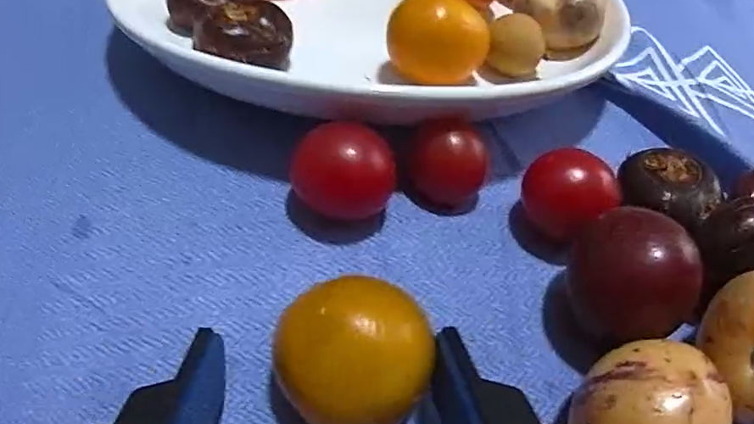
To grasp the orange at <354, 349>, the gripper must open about 3.4cm.
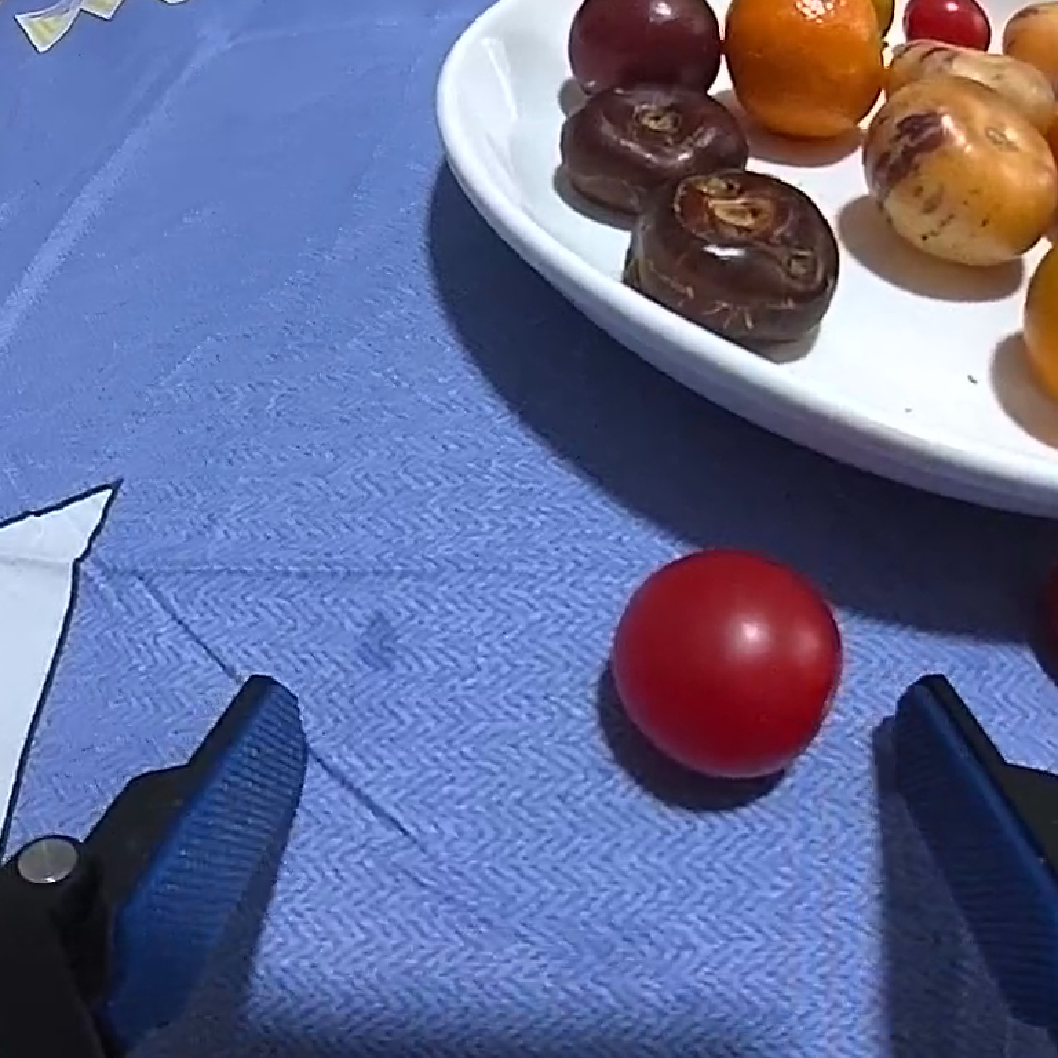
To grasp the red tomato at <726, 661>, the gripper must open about 2.9cm.
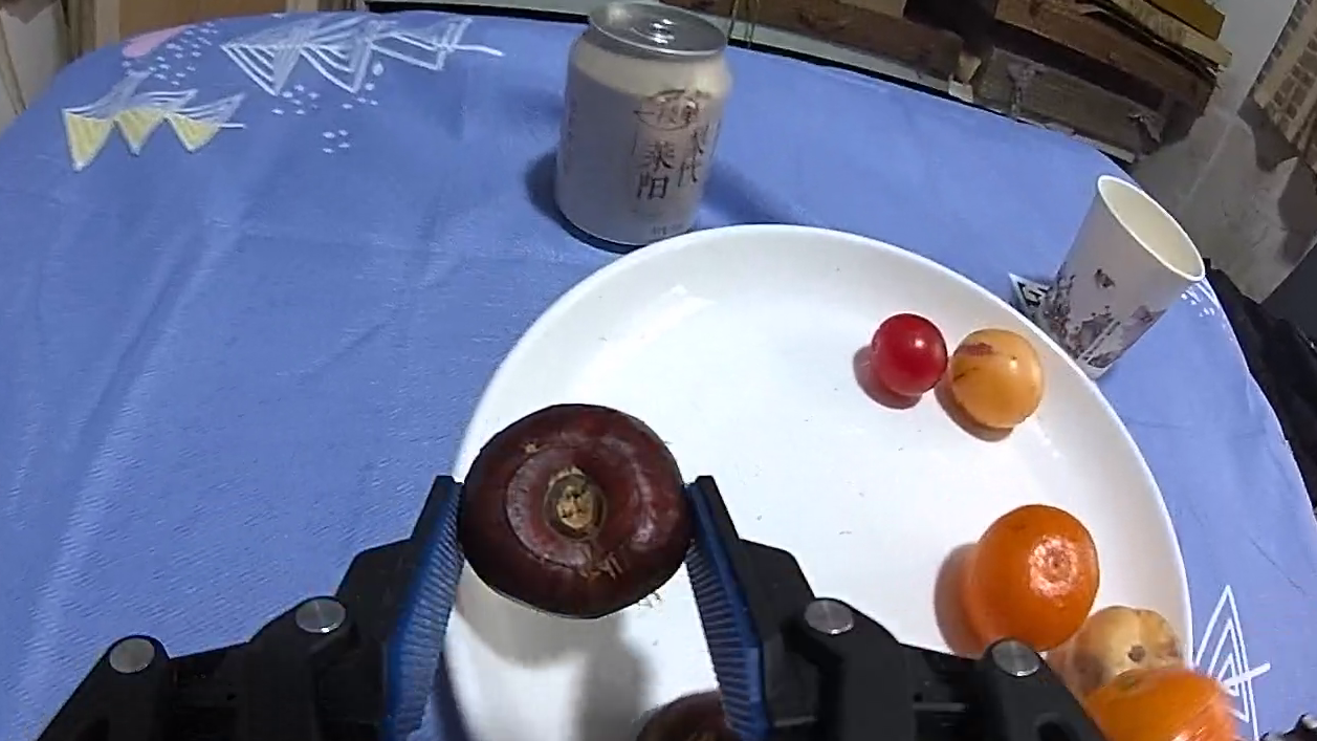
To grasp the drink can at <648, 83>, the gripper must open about 6.0cm.
